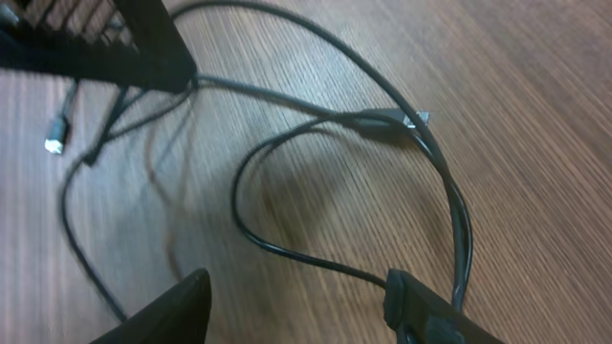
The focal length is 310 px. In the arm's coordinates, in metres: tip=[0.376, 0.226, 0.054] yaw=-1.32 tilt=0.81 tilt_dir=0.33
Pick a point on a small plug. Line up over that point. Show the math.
Small plug: at (60, 125)
Going straight down, the gripper lands at: (313, 288)
Offset right in the picture ≈ -0.176 m
Offset up in the picture ≈ 0.105 m
Picture right, in the arm's axes = (cos(yaw), sin(yaw)) = (cos(-1.32), sin(-1.32)) = (0.248, -0.969)
Picture up, in the arm's axes = (-sin(yaw), cos(yaw)) = (0.969, 0.248)
Move = offset right · picture right + offset up · picture up = -0.176 · (0.248, -0.969) + 0.105 · (0.969, 0.248) = (0.058, 0.197) m
New position = tip + move = (0.376, 0.226) + (0.058, 0.197) = (0.434, 0.423) m
Length of the move = √(0.058² + 0.197²) = 0.205 m
Lined up already (within 0.02 m)? 0.205 ≥ 0.02, so no
